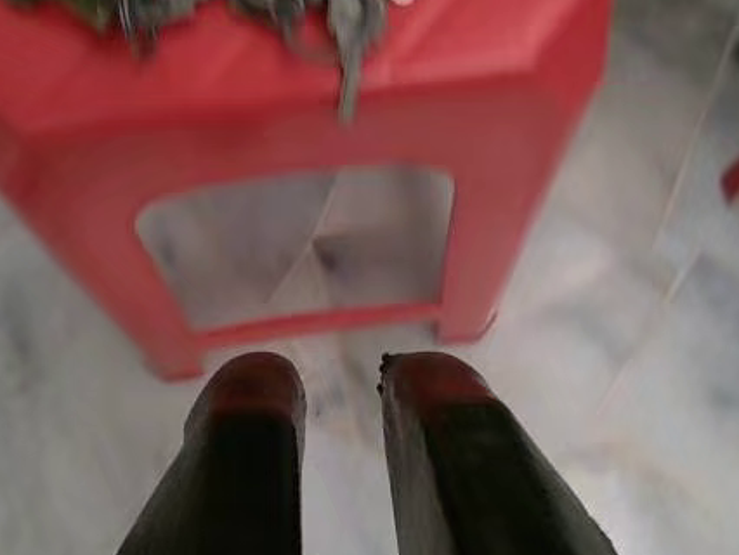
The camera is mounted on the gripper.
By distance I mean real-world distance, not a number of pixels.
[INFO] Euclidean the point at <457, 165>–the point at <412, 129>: 37 millimetres
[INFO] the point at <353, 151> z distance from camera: 260 millimetres
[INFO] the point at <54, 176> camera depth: 253 millimetres
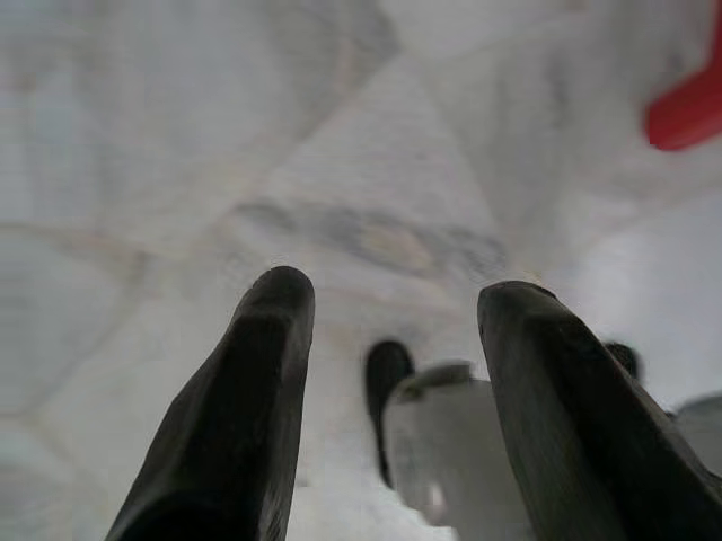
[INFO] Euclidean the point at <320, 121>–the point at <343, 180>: 91 millimetres
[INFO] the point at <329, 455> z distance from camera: 616 millimetres
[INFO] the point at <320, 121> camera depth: 641 millimetres
